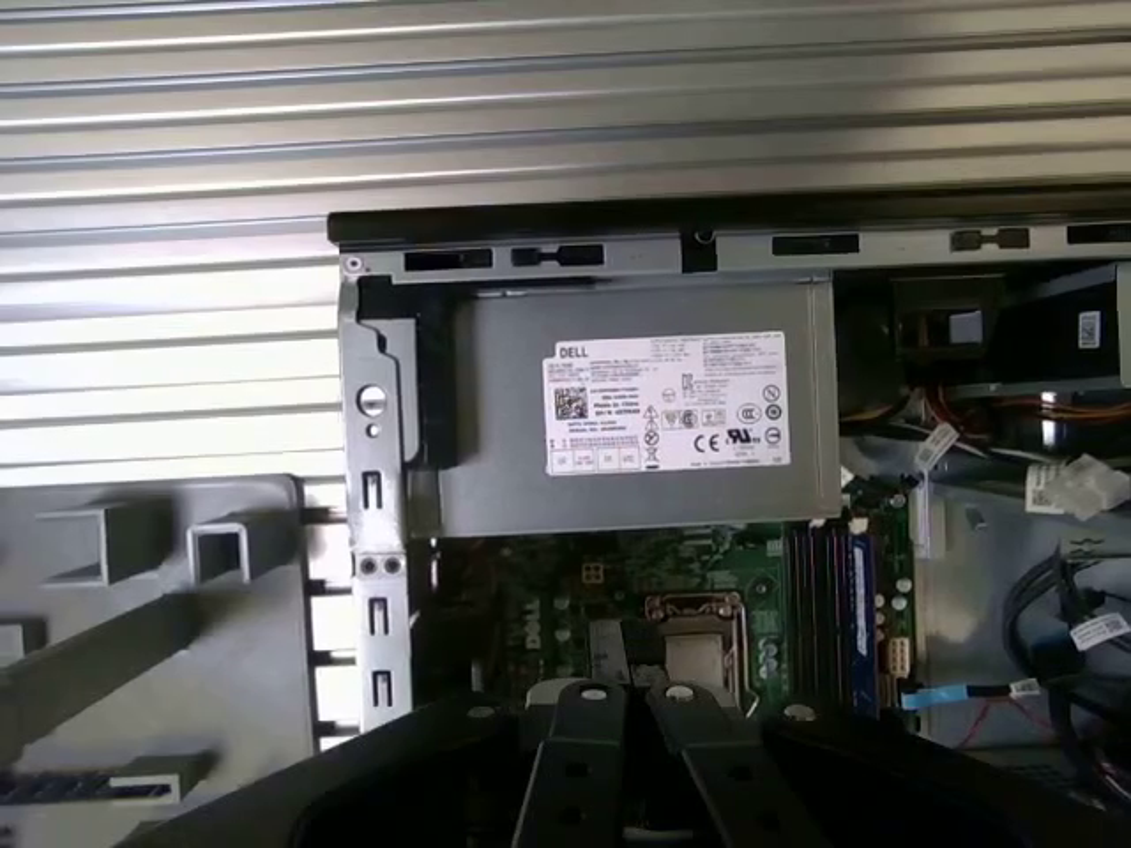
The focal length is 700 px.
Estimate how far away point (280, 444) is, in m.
0.378
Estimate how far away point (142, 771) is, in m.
0.360
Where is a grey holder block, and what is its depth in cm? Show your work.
Pixel: (250, 543)
Endpoints: (188, 551), (297, 543)
Size in pixels = sqrt((297 - 188)^2 + (551 - 543)^2) = 109 px
Real size: about 5.5 cm
Distance = focal length * real size / size in pixels = 700 * 5.5 / 109 = 35.3 cm
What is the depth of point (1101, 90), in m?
0.369
